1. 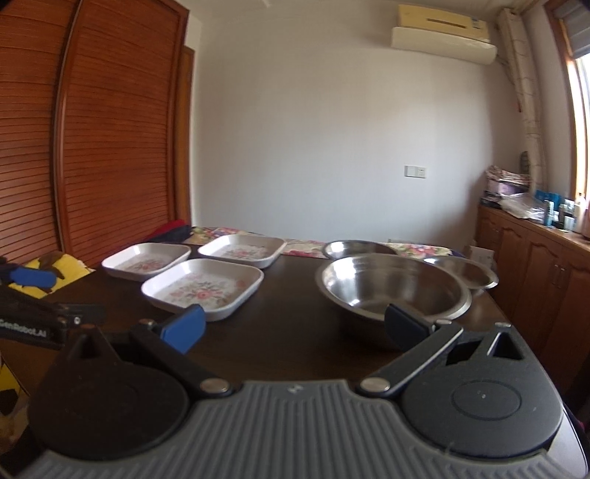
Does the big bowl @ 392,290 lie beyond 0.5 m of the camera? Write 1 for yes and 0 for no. 0
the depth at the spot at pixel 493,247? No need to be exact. 1.6 m.
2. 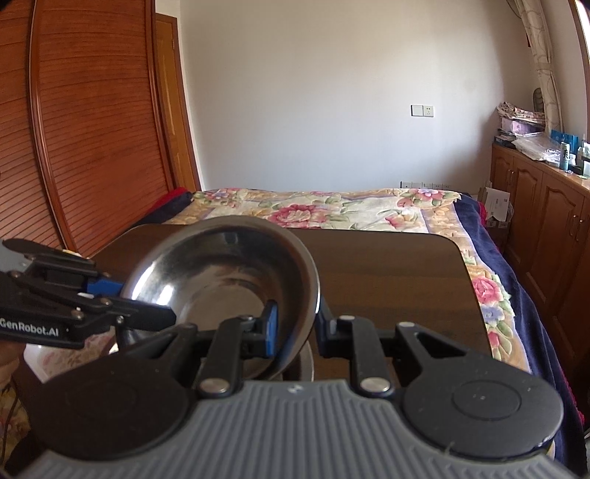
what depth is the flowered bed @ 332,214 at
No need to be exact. 1.2 m.
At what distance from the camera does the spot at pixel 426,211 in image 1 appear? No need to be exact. 2.0 m.
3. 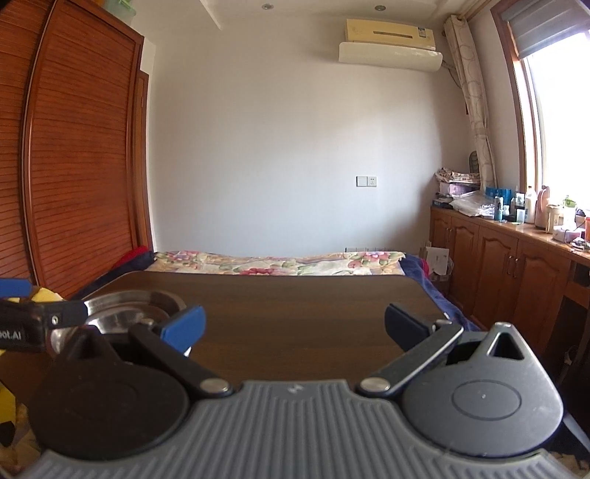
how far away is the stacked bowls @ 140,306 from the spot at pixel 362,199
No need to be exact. 2.1 m.
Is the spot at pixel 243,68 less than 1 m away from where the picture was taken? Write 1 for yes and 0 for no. 0
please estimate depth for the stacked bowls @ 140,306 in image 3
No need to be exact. 0.3 m.
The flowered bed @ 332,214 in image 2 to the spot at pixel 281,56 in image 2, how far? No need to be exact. 1.4 m.
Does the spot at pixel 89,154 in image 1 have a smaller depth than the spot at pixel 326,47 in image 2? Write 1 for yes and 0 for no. 1
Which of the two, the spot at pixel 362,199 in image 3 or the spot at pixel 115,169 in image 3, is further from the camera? The spot at pixel 362,199 in image 3.
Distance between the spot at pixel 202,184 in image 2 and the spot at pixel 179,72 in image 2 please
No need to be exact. 1.1 m.
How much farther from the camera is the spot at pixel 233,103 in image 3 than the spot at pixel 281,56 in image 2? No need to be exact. 0.3 m.
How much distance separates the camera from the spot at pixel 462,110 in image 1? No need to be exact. 1.8 m.
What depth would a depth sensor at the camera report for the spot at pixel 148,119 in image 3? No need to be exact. 2.1 m.
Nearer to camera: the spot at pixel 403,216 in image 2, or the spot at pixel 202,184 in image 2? The spot at pixel 403,216 in image 2.
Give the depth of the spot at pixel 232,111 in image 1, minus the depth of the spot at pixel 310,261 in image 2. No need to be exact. 2.0 m.
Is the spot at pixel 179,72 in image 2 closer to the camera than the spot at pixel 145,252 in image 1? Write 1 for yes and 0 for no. 0
